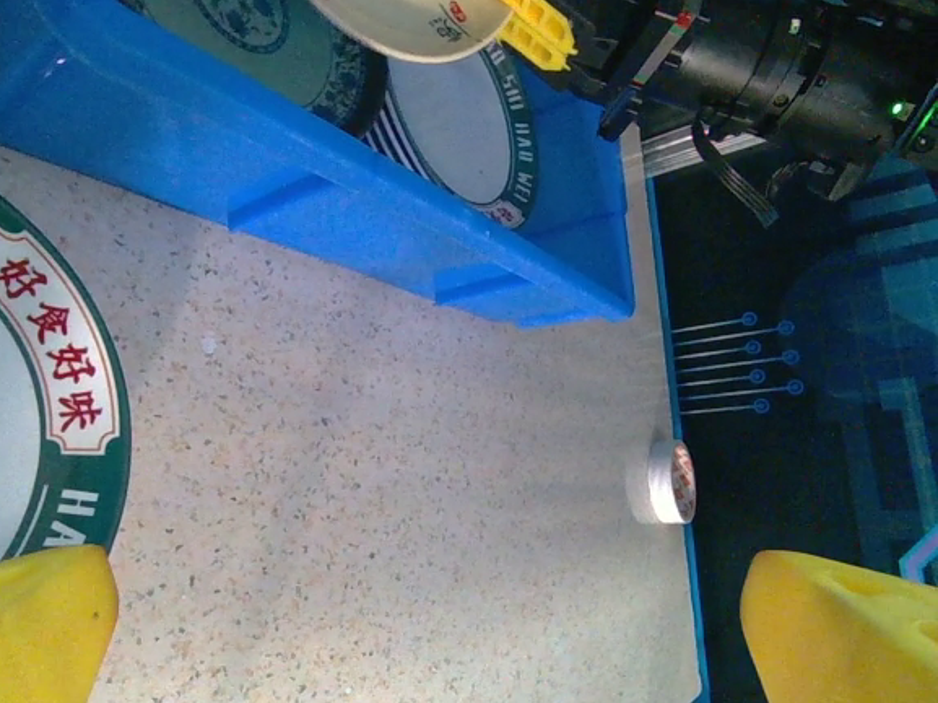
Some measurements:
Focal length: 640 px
<question>Which sideways move, left or right, lines the gripper up with the plate at (12, 384)?
A) right
B) left</question>
<answer>B)</answer>
<question>Is the straight-line separation between the blue plastic bin at (90, 90) and the gripper's fingertips more than 30 centimeters?
A) Yes
B) No</question>
<answer>B)</answer>
<question>Is the gripper's fingertip position past the plate at (12, 384) after moving 20 centimeters forward?
A) Yes
B) No</question>
<answer>A)</answer>
<question>Determine whether the blue plastic bin at (90, 90) is down or up from the plate at (12, 384) in the image.
A) down
B) up</question>
<answer>B)</answer>
